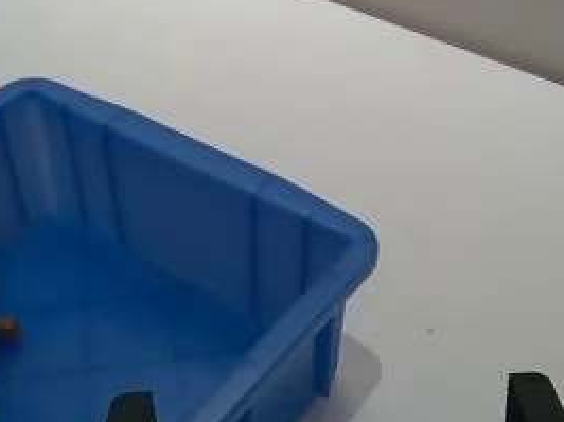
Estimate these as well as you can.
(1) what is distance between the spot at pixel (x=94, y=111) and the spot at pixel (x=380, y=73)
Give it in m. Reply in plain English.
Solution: Straight-line distance, the spot at pixel (x=94, y=111) to the spot at pixel (x=380, y=73): 0.22m.
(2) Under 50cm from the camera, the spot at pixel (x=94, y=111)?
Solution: Yes
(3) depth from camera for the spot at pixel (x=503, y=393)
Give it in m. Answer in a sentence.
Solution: The z-distance from the camera to the spot at pixel (x=503, y=393) is 0.33m.
